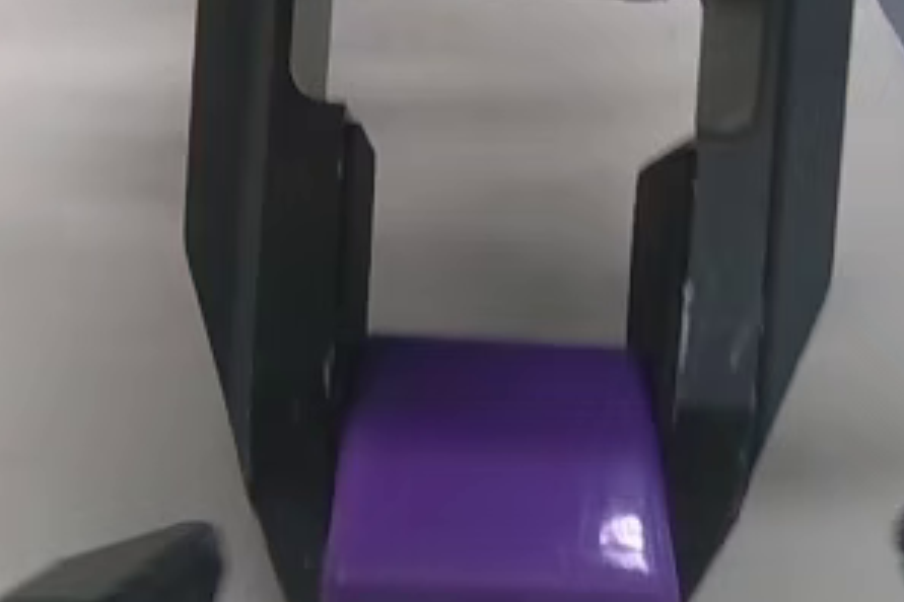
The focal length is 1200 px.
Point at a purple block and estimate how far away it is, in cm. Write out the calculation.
Pixel: (500, 494)
Edges: (331, 540), (671, 553)
Size in pixels = sqrt((671 - 331)^2 + (553 - 540)^2) = 340 px
Real size: about 2.8 cm
Depth = focal length * real size / size in pixels = 1200 * 2.8 / 340 = 9.9 cm
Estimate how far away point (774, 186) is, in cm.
10.4
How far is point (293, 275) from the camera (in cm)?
10.6
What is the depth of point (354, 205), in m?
0.11
